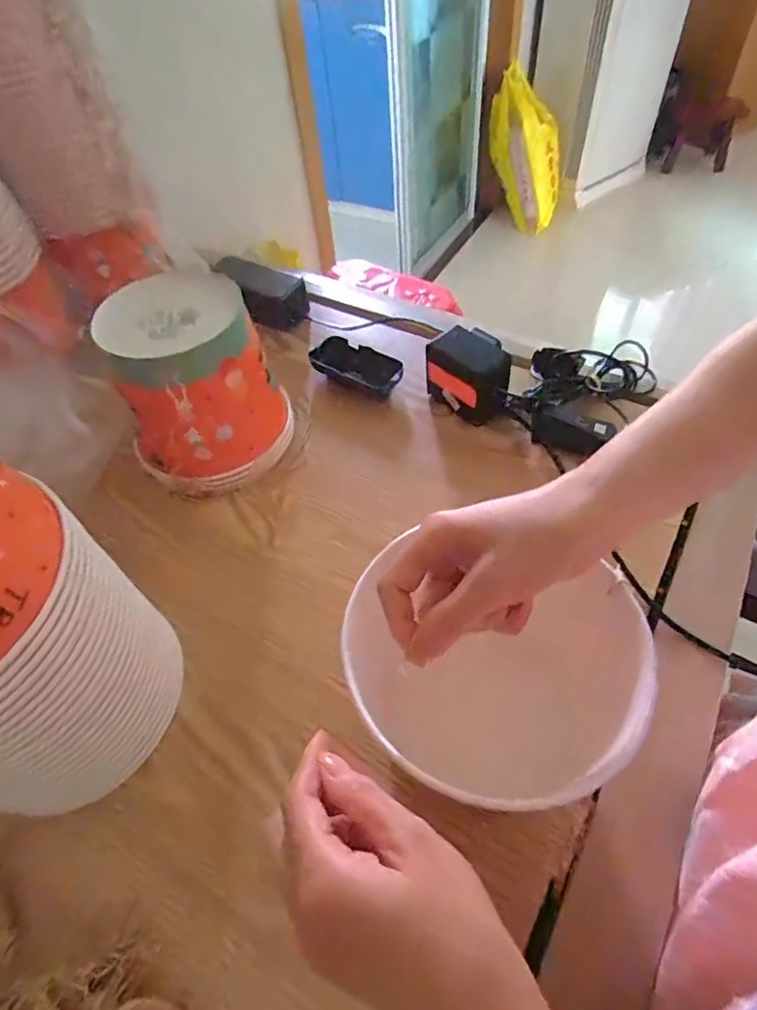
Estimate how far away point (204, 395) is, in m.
0.448
